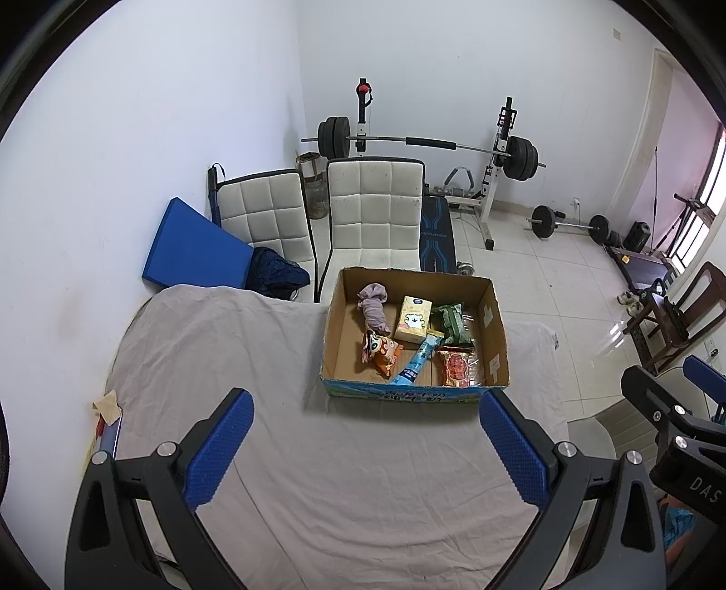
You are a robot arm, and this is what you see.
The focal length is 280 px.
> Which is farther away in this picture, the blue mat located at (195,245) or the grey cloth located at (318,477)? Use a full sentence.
In terms of distance to the camera, between the blue mat located at (195,245) and the grey cloth located at (318,477) the larger belongs to the blue mat.
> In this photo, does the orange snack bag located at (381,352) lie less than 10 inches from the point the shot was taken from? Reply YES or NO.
NO.
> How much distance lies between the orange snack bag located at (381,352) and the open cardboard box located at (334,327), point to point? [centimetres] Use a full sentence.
The open cardboard box located at (334,327) lies at a distance from the orange snack bag located at (381,352) of about 10.7 centimetres.
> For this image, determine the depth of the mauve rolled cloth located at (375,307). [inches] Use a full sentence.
Seen from the camera, the mauve rolled cloth located at (375,307) lies at a depth of 23.4 inches.
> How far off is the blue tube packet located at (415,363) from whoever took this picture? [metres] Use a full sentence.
Measured from the camera, the blue tube packet located at (415,363) is 0.526 metres away.
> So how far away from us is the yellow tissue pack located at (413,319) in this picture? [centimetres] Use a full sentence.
Relative to the camera, the yellow tissue pack located at (413,319) sits at a depth of 56.7 centimetres.
